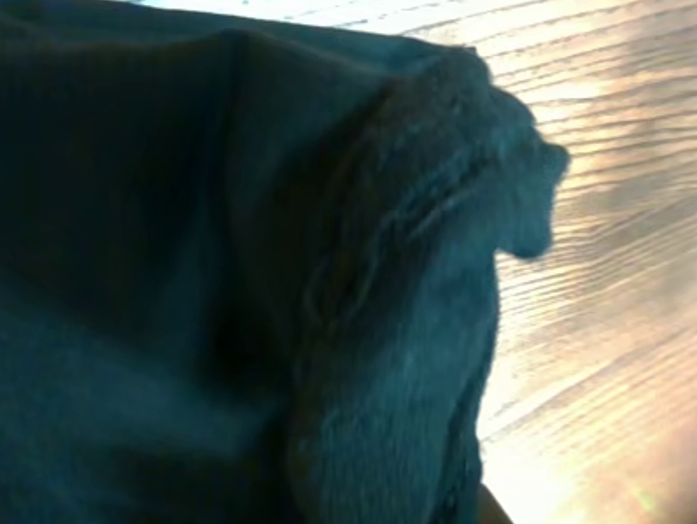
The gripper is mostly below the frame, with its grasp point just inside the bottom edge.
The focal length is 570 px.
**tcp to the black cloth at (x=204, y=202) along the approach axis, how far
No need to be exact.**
12 cm

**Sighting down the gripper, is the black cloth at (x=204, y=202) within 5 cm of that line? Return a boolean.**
false

